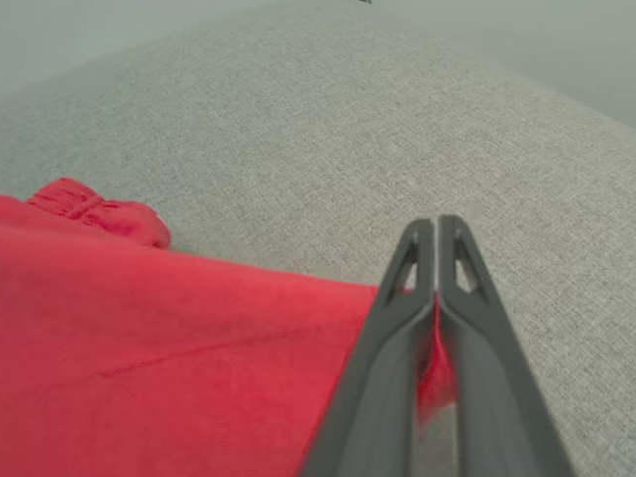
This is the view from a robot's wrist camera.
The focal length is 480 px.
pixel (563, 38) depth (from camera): 21.8 inches
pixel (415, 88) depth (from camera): 12.6 inches
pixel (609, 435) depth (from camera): 5.9 inches
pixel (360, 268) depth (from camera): 8.7 inches
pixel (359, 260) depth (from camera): 8.8 inches
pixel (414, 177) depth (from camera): 10.0 inches
